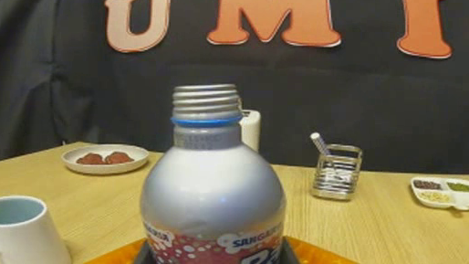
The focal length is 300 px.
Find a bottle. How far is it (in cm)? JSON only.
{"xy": [213, 223], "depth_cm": 10.3}
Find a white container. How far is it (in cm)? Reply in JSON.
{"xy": [251, 130], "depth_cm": 52.4}
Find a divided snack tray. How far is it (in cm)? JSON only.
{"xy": [449, 191], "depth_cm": 48.0}
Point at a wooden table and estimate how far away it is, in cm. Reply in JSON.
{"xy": [419, 245], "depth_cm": 32.5}
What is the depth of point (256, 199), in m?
0.108
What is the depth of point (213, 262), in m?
0.109
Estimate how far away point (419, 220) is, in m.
0.397
